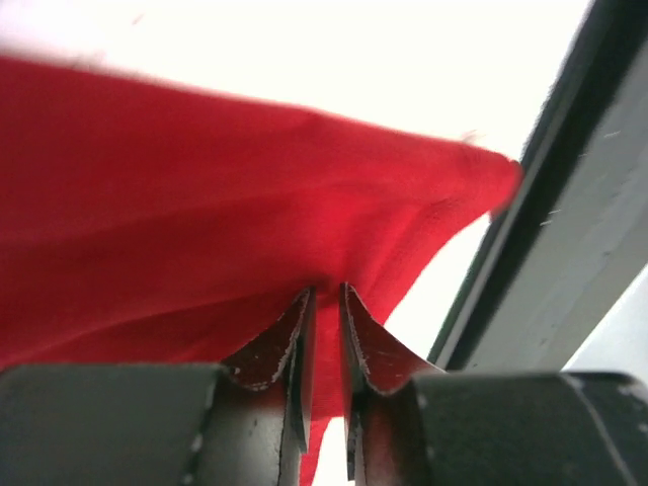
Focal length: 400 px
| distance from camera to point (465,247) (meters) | 0.18 |
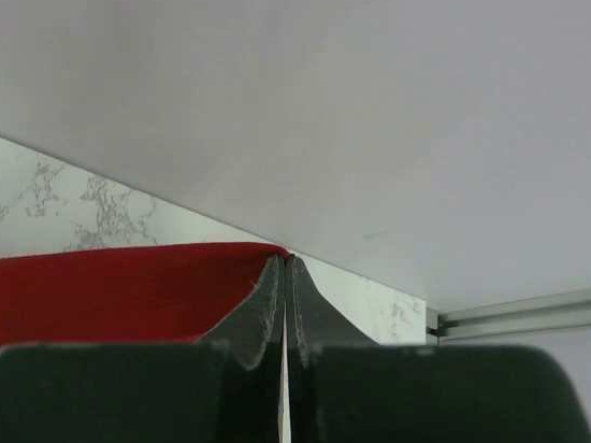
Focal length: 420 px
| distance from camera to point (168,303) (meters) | 0.18 |
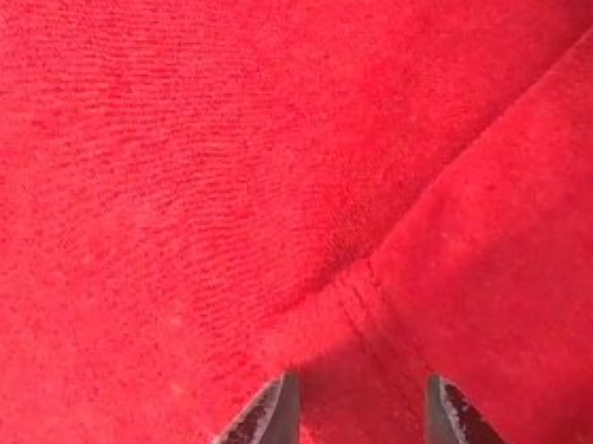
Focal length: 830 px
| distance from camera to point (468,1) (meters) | 0.13 |
